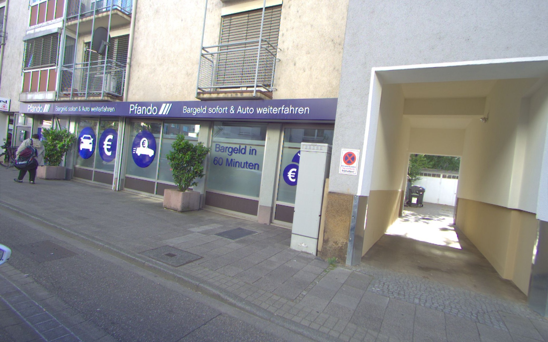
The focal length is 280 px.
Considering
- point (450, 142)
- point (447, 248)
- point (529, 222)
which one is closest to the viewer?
point (529, 222)

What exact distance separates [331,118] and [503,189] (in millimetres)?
3548

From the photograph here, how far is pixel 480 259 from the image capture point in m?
6.28

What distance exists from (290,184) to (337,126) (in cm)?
180

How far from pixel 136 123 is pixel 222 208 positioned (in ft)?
15.4

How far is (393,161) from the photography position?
26.6 feet

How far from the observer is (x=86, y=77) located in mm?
9853

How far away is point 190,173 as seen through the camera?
7429 mm

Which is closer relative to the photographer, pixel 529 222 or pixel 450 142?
pixel 529 222

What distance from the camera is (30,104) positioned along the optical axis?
11.9 m

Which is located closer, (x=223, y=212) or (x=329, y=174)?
(x=329, y=174)

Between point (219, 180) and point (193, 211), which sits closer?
point (193, 211)

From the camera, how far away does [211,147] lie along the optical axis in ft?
24.7

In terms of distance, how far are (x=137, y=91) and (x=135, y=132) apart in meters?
1.37

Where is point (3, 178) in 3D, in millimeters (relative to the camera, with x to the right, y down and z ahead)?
(-9677, -17, 10021)

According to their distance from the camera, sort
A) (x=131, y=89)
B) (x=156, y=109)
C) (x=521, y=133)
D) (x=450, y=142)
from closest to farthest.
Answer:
(x=521, y=133) < (x=156, y=109) < (x=131, y=89) < (x=450, y=142)

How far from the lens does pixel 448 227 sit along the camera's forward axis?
11.3 meters

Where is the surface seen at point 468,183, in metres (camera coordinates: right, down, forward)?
(6.92, 0.15, 10.10)

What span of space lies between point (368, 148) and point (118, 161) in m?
8.51

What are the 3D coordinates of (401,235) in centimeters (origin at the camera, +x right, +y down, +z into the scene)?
(360, 157, 805)

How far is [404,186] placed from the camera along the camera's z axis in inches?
541

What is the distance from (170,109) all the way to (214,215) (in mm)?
3149

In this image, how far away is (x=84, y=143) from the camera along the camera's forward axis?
10932 millimetres
